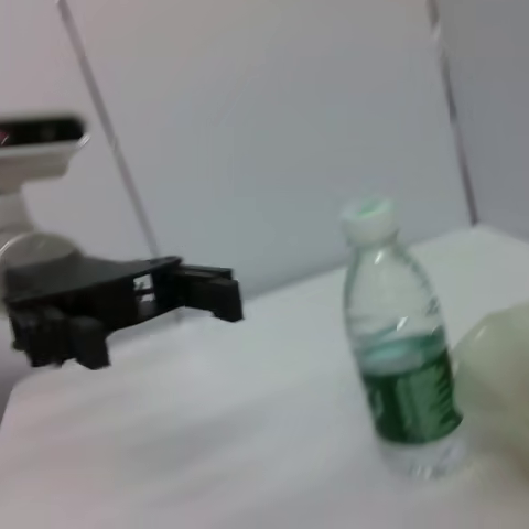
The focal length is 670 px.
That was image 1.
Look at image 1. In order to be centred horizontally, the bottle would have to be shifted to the left.
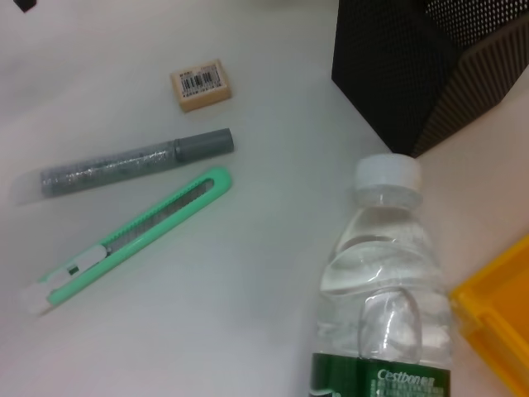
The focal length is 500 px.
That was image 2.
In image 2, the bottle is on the right.
